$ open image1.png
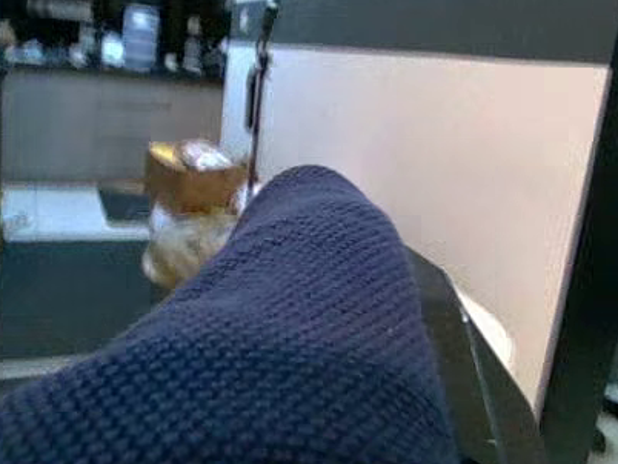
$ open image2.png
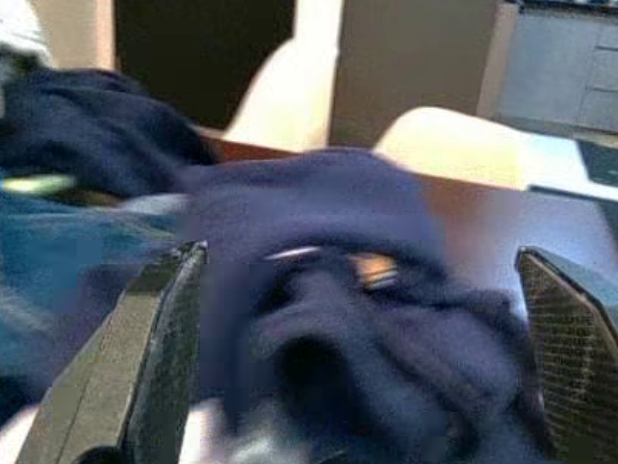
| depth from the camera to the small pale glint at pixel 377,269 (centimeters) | 22 |
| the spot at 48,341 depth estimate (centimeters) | 24 |
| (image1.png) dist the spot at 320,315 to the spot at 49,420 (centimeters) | 3 |
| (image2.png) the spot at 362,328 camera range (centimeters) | 18 |
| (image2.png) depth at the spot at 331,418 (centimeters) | 17 |
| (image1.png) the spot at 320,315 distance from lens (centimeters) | 7 |
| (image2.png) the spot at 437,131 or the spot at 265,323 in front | spot at 265,323 |
